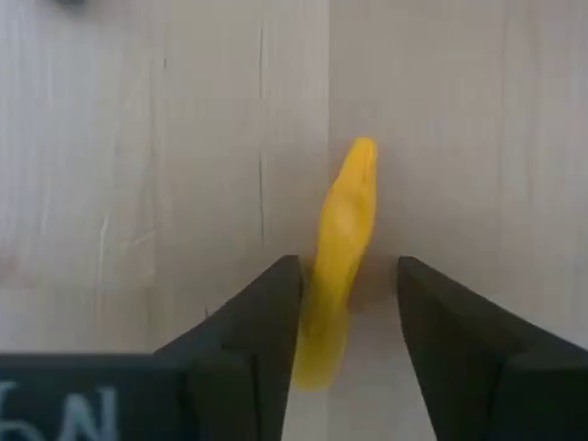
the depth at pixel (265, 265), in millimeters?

The camera is 102mm from pixel (265, 265).

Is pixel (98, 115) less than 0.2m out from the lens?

Yes.

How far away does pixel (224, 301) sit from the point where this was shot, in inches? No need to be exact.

Pixel (224, 301) sits about 4in away.

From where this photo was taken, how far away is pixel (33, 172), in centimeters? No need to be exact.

Around 10cm.

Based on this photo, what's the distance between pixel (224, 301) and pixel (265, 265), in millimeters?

About 14mm, straight-line.

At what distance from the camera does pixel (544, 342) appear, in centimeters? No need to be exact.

It's roughly 6cm from the lens.

